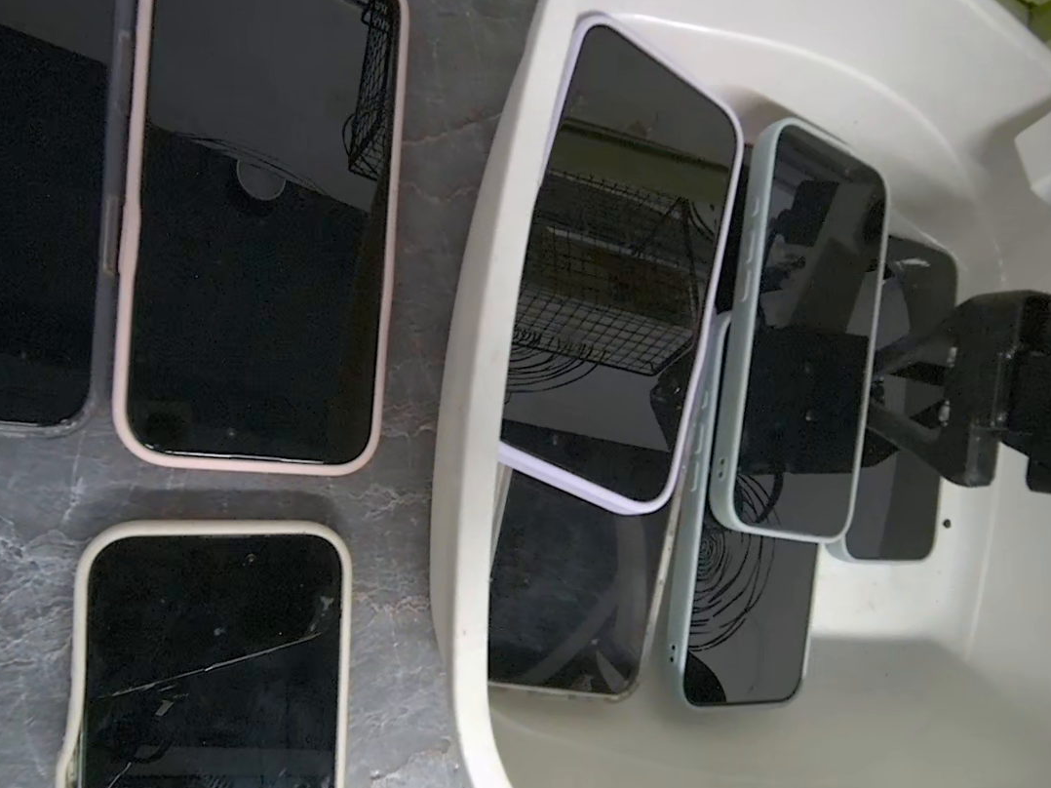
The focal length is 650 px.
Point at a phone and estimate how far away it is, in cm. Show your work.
Position in the image: (621, 270)
Opposite edges: (573, 494), (664, 60)
Span in the image = √((664 - 573)² + (494 - 60)²) = 443 px
Real span ≈ 14.8 cm
Depth = focal length · real span / span in the image = 650 · 14.8 / 443 = 21.7 cm
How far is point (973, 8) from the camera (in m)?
0.221
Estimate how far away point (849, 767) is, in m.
0.266
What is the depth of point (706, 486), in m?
0.254
